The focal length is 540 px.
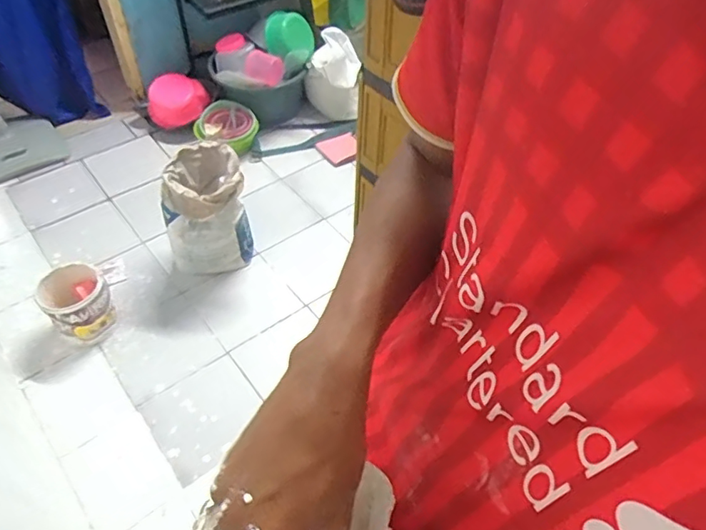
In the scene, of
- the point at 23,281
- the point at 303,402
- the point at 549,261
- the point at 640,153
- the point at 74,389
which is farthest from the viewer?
the point at 23,281

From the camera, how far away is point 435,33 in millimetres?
314

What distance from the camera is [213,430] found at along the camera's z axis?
147.5 centimetres

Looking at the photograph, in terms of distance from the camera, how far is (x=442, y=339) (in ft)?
1.10

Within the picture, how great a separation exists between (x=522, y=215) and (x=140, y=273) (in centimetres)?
173.0

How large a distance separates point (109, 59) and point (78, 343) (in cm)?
135.5

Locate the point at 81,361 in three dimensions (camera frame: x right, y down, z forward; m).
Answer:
(-0.785, 0.280, 1.597)

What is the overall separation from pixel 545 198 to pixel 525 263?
0.03 metres

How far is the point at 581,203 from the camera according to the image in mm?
199

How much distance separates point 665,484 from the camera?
190 millimetres

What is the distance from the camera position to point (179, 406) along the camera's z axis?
59.70 inches

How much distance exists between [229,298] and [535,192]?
161.5cm

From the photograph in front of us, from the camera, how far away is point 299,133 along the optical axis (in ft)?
7.21

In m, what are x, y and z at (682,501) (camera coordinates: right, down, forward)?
(0.115, 0.083, 0.185)

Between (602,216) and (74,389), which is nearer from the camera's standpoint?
(602,216)

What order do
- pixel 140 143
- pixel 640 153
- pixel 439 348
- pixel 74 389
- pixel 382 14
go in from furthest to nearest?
pixel 140 143 → pixel 74 389 → pixel 382 14 → pixel 439 348 → pixel 640 153

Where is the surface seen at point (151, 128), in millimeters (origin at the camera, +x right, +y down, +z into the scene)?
(-799, -543, 2183)

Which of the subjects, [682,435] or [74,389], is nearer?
[682,435]

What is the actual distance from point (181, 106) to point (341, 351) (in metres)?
2.03

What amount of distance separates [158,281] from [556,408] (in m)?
1.73

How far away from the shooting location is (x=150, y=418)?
148.8 centimetres

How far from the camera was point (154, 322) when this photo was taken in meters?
1.70

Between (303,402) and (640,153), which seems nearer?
(640,153)
